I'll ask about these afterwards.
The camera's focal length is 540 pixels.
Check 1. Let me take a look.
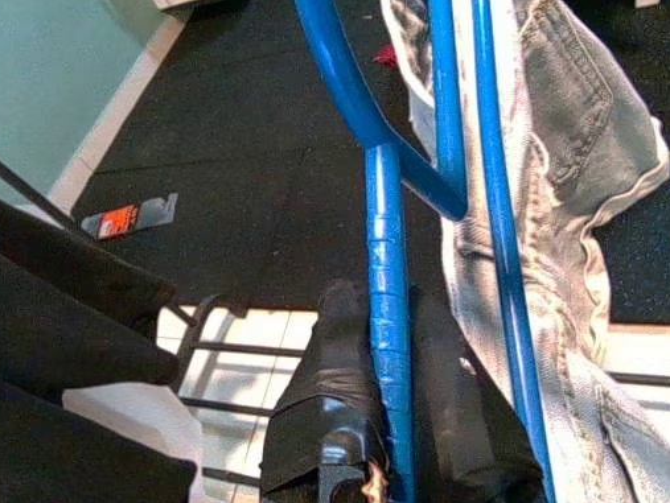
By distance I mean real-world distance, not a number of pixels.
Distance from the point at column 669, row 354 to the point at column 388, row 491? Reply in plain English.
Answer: About 0.896 m apart.
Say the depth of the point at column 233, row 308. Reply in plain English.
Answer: About 1.114 m.
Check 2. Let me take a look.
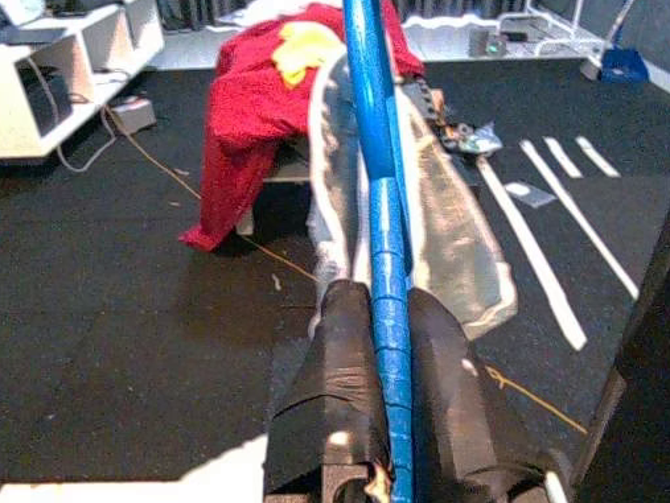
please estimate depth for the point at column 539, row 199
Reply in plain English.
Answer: 1.724 m from the camera.
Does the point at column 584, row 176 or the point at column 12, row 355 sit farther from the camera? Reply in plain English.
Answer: I think the point at column 584, row 176.
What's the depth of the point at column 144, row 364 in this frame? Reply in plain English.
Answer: I'd say 1.163 m.
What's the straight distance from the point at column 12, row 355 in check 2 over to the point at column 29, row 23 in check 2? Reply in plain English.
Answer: Just about 1.419 m.
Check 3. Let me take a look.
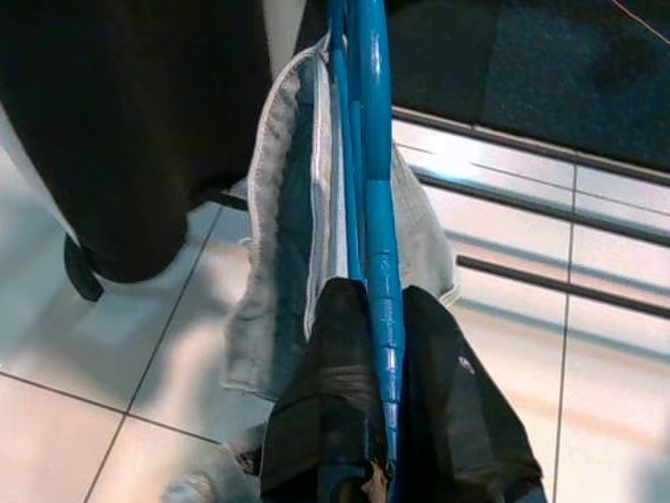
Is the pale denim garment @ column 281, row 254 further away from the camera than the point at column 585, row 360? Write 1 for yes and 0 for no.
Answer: 0
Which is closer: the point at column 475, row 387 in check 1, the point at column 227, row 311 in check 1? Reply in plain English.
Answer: The point at column 475, row 387 in check 1 is in front.
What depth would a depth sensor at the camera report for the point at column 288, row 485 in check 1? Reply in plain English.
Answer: Looks like 0.062 m.
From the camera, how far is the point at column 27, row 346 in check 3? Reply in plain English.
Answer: Maybe 0.718 m.
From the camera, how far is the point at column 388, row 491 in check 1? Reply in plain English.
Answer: Roughly 0.064 m from the viewpoint.
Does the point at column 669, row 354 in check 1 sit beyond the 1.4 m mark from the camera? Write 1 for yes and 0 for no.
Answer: 0
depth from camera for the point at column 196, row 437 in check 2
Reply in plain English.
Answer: Around 1.018 m.
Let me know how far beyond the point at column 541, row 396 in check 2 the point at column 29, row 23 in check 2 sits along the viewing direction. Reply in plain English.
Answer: The point at column 29, row 23 in check 2 sits 0.891 m further back.
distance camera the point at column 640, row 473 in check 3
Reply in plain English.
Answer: I'd say 0.680 m.
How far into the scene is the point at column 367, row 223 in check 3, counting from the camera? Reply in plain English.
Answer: Looks like 0.098 m.
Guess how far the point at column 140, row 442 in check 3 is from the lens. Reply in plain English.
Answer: I'd estimate 0.670 m.
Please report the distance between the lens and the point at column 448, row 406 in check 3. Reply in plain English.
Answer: Maybe 0.067 m.
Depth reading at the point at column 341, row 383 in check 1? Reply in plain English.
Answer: It's about 0.069 m away.
